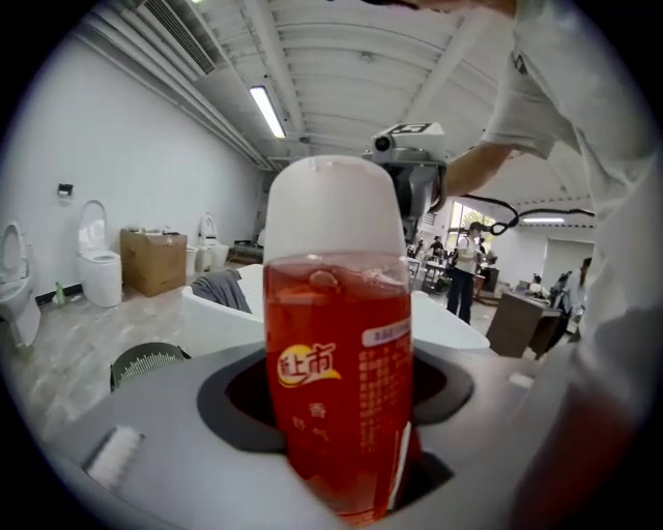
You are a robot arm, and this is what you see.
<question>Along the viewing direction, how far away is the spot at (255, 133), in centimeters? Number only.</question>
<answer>245.4</answer>
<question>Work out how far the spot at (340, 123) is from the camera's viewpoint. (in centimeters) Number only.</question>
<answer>213.0</answer>
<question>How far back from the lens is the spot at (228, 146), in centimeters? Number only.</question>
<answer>240.8</answer>
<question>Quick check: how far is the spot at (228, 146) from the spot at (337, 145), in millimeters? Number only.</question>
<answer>2289</answer>
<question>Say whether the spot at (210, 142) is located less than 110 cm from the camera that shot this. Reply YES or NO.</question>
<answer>NO.</answer>
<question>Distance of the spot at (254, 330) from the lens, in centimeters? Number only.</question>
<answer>47.8</answer>
